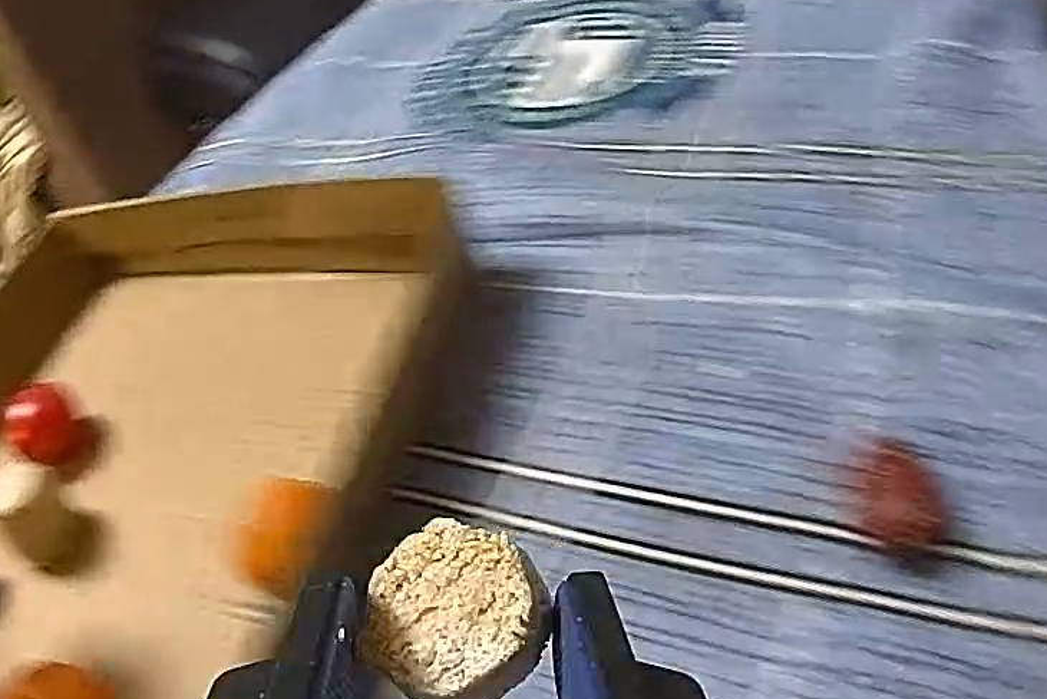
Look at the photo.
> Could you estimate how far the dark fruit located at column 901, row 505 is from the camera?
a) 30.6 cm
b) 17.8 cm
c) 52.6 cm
b) 17.8 cm
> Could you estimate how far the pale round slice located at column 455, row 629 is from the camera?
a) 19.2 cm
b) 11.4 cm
b) 11.4 cm
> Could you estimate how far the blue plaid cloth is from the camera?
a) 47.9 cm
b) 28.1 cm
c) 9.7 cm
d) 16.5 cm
b) 28.1 cm
